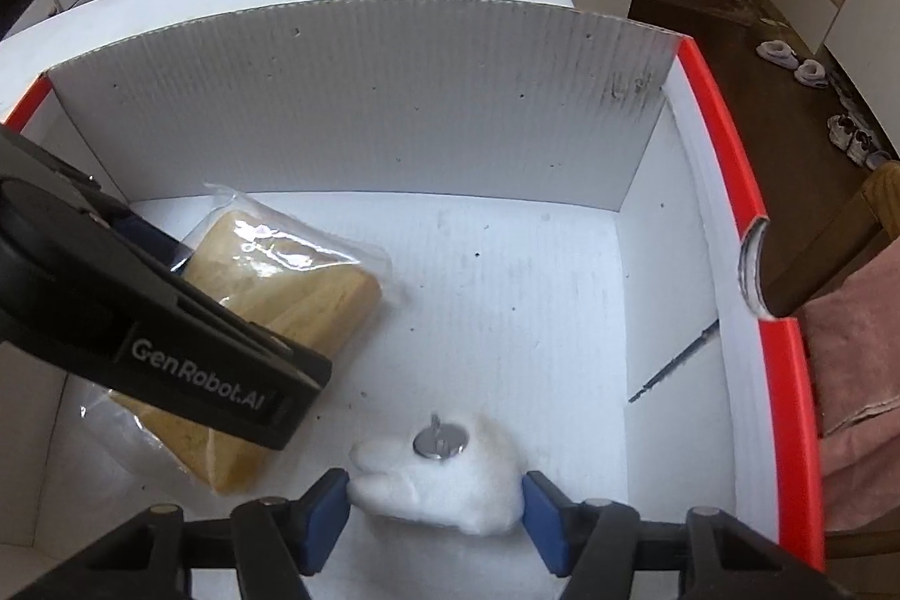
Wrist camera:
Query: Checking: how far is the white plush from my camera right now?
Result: 13.6 centimeters
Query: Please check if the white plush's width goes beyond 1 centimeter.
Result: Yep
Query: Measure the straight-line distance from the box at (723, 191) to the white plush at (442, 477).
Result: 11.4 centimeters
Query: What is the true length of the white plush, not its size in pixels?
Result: 5.2 centimeters
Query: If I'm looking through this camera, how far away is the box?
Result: 11.6 centimeters
